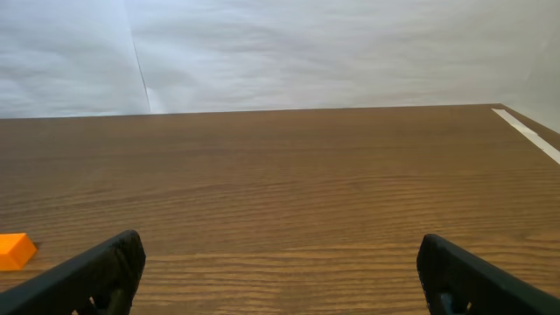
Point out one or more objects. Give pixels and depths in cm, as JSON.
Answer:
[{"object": "orange cube", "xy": [16, 249], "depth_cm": 28.5}]

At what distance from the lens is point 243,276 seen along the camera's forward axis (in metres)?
0.28

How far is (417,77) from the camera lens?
59.7cm

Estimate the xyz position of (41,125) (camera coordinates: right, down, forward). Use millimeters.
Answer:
(-483, -71, 571)

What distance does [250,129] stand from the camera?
1.791ft

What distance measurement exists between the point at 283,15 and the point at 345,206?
1.218 ft

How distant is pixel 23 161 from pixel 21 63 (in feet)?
0.72

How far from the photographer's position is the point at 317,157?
0.46 metres

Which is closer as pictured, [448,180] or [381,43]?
[448,180]

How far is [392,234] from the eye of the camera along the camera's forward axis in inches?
12.84

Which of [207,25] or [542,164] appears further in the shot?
[207,25]

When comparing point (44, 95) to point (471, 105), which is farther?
point (471, 105)

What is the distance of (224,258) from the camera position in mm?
301

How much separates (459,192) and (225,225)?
0.31 m

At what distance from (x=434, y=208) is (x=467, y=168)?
12.6 centimetres

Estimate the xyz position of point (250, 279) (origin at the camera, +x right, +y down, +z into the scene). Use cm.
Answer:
(-2.9, 11.7, 28.0)

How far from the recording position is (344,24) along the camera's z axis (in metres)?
0.54

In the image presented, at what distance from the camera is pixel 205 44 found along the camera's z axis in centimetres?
54.4
